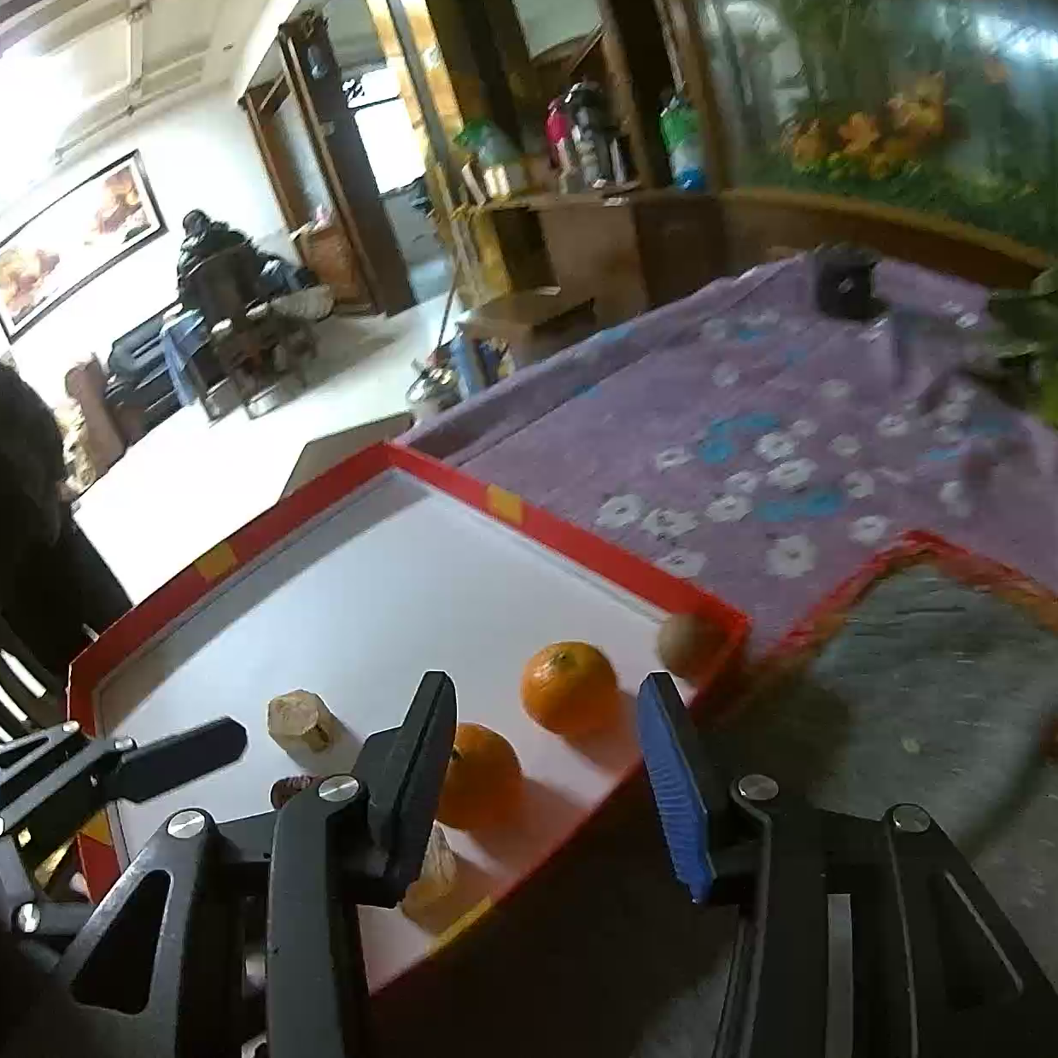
* **the round fruit at pixel (569, 689) breadth:** 3 cm
* **the purple floral cloth-the round fruit at pixel (569, 689) closer to camera:** the round fruit
